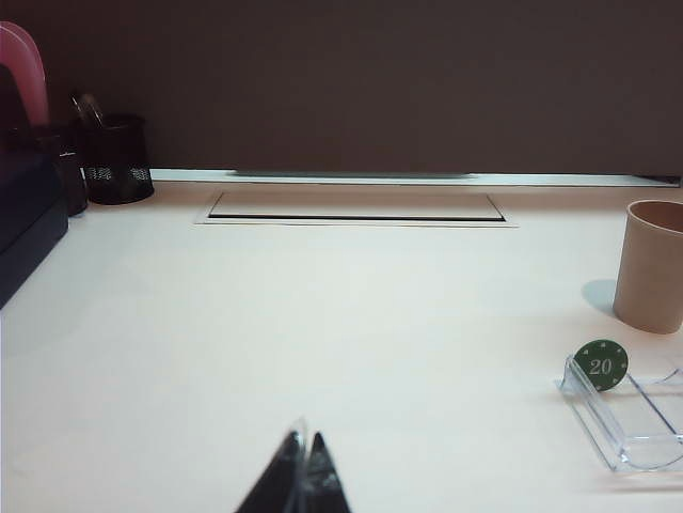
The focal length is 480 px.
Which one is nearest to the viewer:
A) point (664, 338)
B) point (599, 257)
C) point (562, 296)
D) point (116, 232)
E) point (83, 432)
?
point (83, 432)

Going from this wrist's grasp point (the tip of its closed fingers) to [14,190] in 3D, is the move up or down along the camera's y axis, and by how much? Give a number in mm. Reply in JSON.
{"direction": "up", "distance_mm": 98}

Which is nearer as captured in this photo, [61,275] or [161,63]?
[61,275]

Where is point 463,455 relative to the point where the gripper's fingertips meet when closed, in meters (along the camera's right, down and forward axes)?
(0.075, 0.078, 0.190)

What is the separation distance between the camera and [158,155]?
27.48 inches

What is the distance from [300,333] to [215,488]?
14.5 centimetres

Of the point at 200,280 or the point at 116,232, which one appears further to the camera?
the point at 116,232

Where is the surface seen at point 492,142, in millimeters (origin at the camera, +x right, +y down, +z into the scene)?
(202, -164, 691)

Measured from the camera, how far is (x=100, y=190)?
0.626m

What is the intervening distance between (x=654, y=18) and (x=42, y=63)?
79.1 cm

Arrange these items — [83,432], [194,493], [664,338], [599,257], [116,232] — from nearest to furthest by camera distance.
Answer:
1. [194,493]
2. [83,432]
3. [664,338]
4. [599,257]
5. [116,232]

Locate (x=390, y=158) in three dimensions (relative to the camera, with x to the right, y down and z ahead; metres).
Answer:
(0.057, -0.144, 0.702)

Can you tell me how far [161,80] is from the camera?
647 millimetres

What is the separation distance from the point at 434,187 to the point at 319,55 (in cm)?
24.5

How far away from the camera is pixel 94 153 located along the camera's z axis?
60.3 centimetres

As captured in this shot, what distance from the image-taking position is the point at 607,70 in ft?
2.116

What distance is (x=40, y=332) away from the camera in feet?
1.269

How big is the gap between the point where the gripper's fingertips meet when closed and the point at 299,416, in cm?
22.7

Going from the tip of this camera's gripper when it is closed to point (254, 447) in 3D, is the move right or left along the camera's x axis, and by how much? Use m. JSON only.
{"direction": "left", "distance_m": 0.048}

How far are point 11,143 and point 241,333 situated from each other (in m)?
0.368

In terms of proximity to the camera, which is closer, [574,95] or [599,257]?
[599,257]

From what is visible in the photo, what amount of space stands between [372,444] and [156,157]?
56.2cm

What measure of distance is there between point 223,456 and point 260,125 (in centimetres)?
49.9

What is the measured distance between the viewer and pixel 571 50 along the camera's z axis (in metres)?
0.633

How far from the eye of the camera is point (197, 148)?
0.693m

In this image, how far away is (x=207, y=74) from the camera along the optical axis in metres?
0.644

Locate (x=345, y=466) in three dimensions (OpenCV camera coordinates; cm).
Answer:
(-0.3, 11.9, 27.8)
